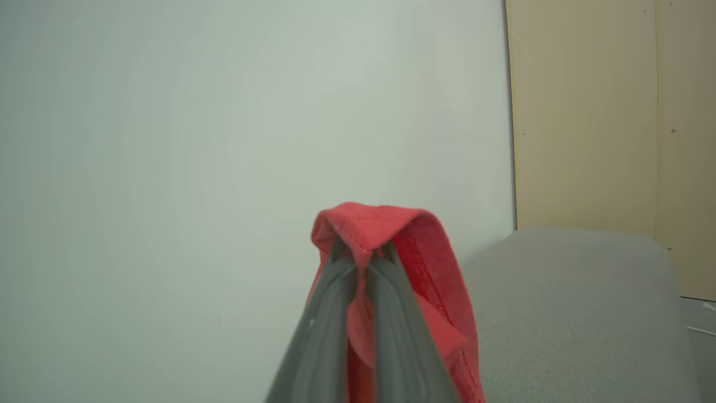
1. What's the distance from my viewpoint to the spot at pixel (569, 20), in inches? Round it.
about 43 in
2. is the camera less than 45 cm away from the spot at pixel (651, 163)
no
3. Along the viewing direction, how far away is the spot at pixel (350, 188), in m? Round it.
about 0.72 m
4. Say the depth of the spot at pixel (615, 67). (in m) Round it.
about 1.05 m
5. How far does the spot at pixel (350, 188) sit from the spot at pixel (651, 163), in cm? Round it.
about 120 cm
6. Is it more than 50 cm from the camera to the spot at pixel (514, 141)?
yes
